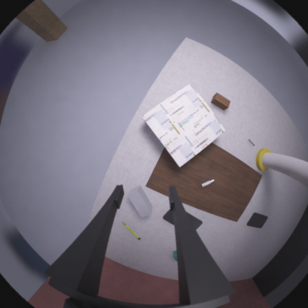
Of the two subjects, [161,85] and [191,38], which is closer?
[161,85]

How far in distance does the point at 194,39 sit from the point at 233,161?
61.35 inches

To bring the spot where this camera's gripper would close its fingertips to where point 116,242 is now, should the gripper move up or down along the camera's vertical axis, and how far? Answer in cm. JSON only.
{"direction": "down", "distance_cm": 34.9}

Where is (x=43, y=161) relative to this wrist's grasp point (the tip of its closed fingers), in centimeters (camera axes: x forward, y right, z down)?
(105.7, -152.4, 7.4)

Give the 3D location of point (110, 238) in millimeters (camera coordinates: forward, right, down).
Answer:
(409, -189, 367)

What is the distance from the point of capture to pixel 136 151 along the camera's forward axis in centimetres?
37.6

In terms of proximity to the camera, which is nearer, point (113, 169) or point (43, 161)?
point (113, 169)

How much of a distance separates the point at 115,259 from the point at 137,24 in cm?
239.0

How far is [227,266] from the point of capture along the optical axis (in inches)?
15.33

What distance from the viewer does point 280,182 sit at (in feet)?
1.129

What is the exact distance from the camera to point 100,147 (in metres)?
1.099

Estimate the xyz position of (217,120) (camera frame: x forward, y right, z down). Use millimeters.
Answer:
(294, 175, -92)

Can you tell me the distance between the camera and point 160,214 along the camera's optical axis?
386 mm

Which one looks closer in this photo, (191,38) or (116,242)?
(116,242)

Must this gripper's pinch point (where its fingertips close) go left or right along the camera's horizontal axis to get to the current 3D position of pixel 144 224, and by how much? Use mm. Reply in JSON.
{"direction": "left", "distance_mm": 27}

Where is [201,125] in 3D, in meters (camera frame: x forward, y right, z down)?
(0.298, 0.126, -0.075)

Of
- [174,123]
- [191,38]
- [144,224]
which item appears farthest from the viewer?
[191,38]

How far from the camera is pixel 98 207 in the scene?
40.0 cm

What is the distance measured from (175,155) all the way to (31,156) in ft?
7.124

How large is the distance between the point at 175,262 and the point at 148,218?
0.306 metres

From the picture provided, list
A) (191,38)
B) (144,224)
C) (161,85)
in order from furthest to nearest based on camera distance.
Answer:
(191,38)
(144,224)
(161,85)

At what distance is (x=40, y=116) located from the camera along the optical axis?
3.733ft

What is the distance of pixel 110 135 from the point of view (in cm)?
108.6

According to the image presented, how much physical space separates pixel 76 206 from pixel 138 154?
1366 mm

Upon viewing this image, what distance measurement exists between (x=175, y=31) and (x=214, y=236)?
1984 mm

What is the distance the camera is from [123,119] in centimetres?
106.8

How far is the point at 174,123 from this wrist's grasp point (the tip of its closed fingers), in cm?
22.7
